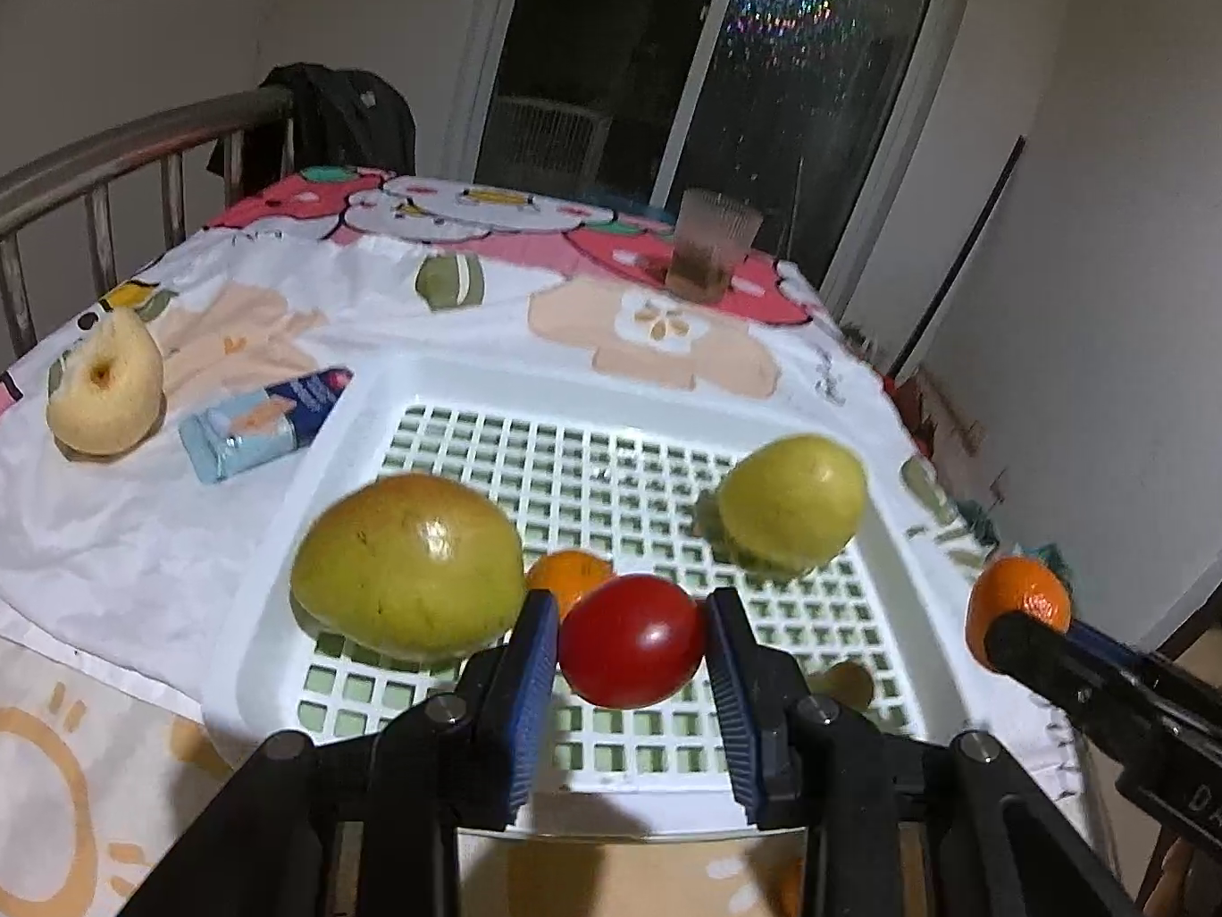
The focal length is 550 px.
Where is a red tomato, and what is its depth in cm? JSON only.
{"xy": [630, 643], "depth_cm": 10.9}
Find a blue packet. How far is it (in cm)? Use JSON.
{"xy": [238, 433], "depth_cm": 23.2}
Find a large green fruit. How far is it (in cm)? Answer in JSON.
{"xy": [412, 567], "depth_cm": 15.9}
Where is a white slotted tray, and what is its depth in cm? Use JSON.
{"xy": [600, 466], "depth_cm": 30.4}
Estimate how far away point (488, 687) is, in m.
0.086
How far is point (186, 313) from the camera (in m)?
0.304
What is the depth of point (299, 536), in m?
0.189
